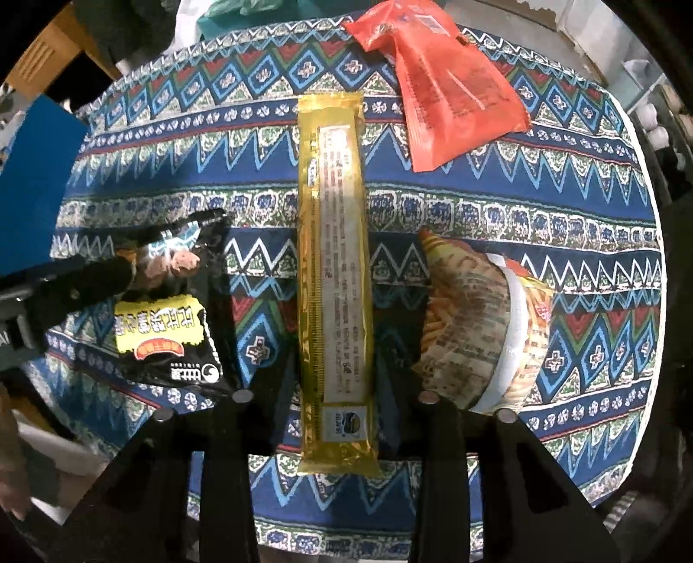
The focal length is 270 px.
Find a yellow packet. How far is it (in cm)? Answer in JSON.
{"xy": [335, 309], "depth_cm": 11.4}
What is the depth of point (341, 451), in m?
0.103
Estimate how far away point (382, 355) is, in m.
0.108
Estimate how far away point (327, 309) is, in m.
0.114
